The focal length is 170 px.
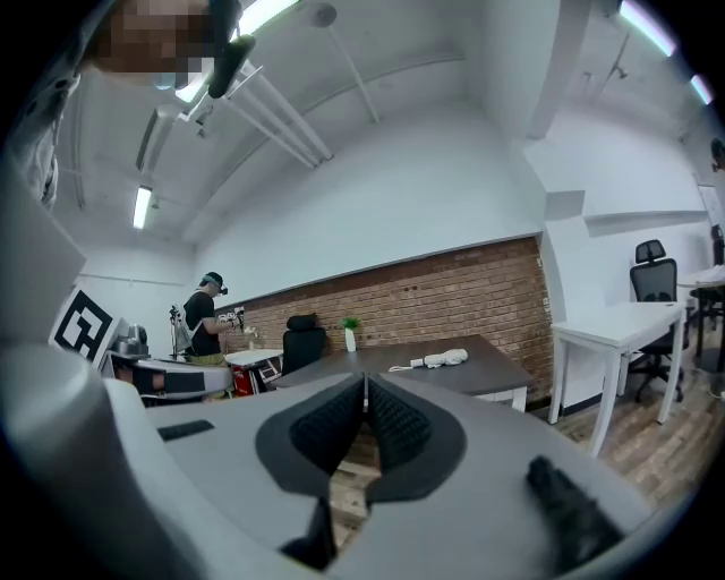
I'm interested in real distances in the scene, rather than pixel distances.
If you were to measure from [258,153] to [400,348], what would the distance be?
2952 mm

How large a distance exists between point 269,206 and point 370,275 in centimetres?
178.3

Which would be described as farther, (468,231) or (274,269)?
(274,269)

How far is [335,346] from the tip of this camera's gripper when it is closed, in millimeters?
1637

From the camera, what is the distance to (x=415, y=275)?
4.586 feet

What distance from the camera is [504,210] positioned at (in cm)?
102.6

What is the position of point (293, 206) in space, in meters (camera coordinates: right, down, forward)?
(-0.844, -0.986, 1.841)

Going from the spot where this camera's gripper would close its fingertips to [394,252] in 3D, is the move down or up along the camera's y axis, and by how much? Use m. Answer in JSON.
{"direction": "up", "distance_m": 0.351}

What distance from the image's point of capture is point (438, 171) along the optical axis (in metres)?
1.239

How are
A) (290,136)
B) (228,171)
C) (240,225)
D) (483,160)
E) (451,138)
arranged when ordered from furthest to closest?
(240,225) > (228,171) > (290,136) > (451,138) > (483,160)

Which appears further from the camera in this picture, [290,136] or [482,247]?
[290,136]

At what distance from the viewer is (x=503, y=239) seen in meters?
1.048

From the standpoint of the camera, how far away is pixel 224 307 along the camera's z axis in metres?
2.444

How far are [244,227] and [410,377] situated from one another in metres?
2.947

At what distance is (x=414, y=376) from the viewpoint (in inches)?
28.06

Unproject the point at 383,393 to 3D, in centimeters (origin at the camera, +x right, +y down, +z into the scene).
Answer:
(1.1, 5.9, 8.7)

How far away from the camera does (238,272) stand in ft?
7.273

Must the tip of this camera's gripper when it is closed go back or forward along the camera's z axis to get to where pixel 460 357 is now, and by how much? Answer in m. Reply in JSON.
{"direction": "forward", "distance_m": 0.629}

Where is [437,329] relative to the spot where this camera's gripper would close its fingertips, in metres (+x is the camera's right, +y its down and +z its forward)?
(0.597, 0.270, 1.189)

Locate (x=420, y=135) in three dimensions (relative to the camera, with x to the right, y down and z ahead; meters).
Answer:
(0.559, -1.530, 1.311)

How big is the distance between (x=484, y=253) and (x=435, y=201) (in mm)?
576

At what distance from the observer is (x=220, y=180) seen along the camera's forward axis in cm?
188.7

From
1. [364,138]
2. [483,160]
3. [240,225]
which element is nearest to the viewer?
[483,160]

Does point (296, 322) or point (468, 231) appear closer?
point (468, 231)

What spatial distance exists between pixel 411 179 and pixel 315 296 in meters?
1.472

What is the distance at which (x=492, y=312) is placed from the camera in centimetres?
114.4

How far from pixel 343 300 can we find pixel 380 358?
28.41 inches
